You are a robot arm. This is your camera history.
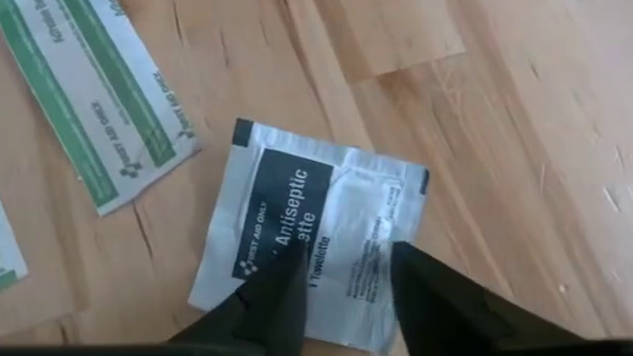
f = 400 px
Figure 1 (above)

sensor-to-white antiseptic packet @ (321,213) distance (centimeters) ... 8.7
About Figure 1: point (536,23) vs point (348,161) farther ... point (536,23)
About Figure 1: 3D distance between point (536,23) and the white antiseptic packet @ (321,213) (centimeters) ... 8.6
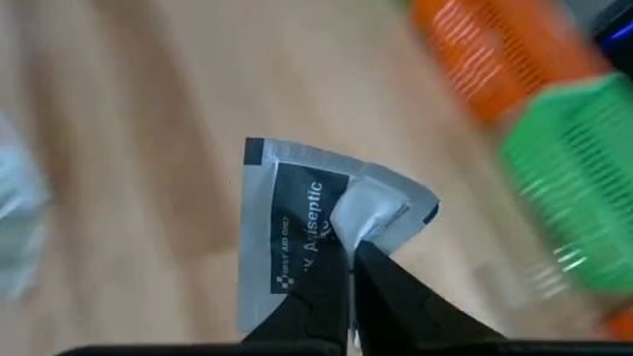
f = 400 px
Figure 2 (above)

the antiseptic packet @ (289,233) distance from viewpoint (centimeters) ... 10.6
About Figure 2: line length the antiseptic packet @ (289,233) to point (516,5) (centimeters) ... 37.7
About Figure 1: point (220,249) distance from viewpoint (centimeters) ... 8.3
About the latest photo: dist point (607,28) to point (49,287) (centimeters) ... 301.9
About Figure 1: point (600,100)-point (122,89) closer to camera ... point (122,89)
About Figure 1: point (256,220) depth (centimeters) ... 8.5
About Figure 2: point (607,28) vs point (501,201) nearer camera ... point (501,201)
